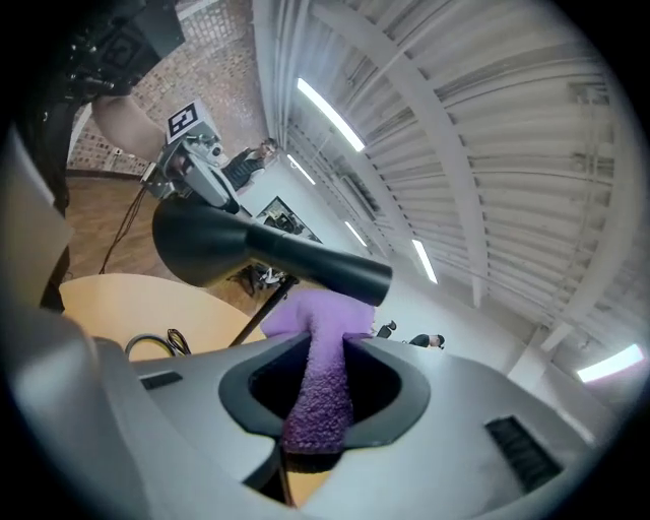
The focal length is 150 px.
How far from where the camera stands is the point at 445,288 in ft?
9.857

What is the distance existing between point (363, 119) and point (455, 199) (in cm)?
174.7

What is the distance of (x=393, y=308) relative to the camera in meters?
3.724

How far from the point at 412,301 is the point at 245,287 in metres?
3.694

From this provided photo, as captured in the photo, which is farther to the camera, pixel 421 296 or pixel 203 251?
pixel 421 296

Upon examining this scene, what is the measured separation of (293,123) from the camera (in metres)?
3.141

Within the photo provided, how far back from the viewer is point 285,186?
178.94 inches

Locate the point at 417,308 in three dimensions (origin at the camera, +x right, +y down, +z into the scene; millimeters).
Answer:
(2192, 1211, 3245)

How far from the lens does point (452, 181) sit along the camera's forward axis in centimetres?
121.1

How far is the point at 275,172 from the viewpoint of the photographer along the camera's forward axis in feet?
14.295

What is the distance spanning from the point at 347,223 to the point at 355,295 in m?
4.992

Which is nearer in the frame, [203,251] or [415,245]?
[203,251]

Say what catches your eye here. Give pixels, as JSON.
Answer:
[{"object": "cloth", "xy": [304, 319]}]

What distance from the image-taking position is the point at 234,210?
227mm

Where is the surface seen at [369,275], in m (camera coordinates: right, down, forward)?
(0.036, 0.015, 0.127)

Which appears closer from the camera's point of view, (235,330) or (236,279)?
(235,330)

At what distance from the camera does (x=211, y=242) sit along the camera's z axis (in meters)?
0.147

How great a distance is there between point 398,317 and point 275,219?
3526mm
